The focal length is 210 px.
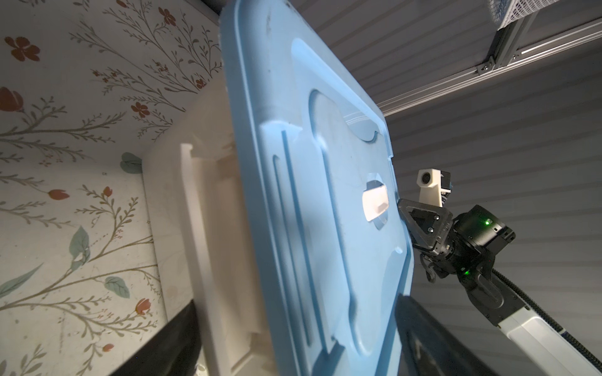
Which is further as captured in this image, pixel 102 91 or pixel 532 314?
pixel 532 314

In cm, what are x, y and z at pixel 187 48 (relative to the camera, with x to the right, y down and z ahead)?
(-14.5, -16.7, 26.9)

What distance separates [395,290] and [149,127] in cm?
29.7

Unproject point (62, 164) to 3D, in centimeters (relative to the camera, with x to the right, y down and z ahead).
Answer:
(-18.0, -1.7, 15.9)

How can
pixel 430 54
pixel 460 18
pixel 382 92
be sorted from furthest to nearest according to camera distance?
pixel 382 92 > pixel 430 54 > pixel 460 18

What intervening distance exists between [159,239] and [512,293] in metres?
0.51

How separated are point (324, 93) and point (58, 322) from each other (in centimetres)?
23.3

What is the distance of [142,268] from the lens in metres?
0.19

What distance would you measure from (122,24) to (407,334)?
32.9cm

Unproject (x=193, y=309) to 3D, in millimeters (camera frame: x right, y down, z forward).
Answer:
(-43, 46, 85)

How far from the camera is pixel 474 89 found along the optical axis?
617 millimetres

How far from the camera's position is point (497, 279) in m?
0.35

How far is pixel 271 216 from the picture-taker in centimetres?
8.0

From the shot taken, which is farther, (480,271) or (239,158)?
(480,271)

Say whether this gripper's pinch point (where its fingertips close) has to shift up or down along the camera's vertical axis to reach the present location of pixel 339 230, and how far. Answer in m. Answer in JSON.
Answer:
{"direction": "up", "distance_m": 0.028}

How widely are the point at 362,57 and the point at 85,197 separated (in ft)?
1.81

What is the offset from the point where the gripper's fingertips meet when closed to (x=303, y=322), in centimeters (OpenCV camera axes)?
(0.2, -0.4, -1.5)

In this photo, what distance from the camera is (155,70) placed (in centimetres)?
22.9

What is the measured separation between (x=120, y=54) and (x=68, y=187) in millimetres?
129

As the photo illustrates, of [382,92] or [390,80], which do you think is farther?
[382,92]

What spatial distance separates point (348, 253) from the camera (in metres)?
0.12

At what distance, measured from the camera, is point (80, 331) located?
15.2 cm

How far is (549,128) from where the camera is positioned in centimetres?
53.2

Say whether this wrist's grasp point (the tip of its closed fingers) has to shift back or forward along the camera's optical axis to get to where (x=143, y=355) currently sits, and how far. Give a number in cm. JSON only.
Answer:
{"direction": "back", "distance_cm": 3.1}

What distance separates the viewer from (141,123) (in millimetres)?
209

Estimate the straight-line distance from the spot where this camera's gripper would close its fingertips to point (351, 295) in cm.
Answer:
3.9

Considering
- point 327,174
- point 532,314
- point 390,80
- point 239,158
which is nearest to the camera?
point 239,158
